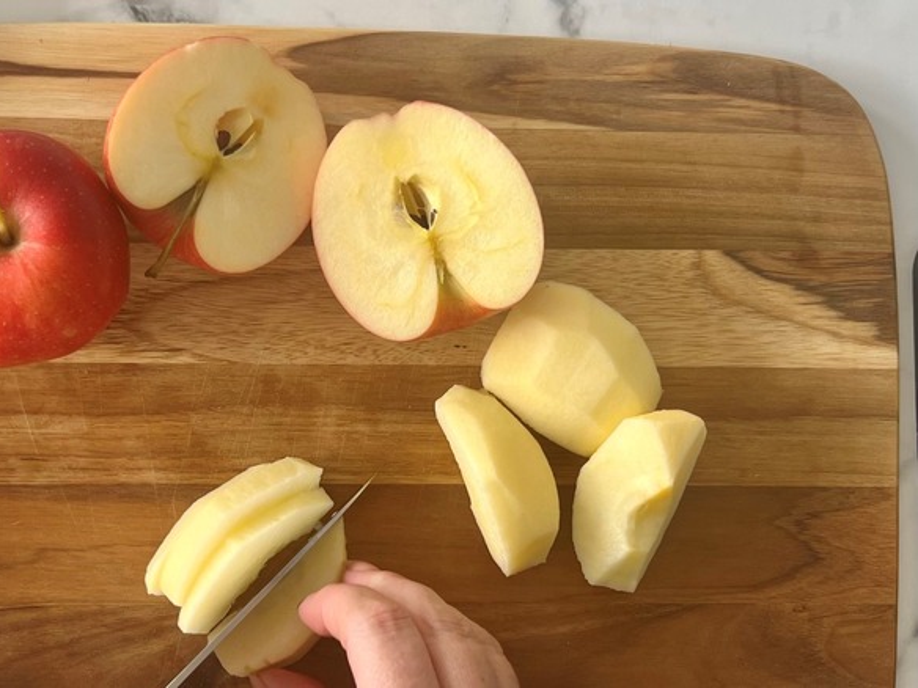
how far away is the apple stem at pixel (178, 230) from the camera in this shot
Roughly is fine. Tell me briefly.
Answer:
20 inches from the camera.
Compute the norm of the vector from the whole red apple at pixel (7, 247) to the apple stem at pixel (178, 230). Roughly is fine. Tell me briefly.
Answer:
Roughly 2 inches.
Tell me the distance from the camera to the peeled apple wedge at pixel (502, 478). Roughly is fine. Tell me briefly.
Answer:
Estimated at 21 inches.
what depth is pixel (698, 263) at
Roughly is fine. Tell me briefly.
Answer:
About 22 inches from the camera.
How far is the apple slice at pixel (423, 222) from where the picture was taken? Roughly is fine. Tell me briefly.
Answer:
I'd say 21 inches.
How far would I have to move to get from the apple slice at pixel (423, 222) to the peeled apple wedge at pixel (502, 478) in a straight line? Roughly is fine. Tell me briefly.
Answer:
Around 3 inches, point to point.
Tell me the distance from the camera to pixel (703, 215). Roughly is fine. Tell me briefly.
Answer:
22 inches.
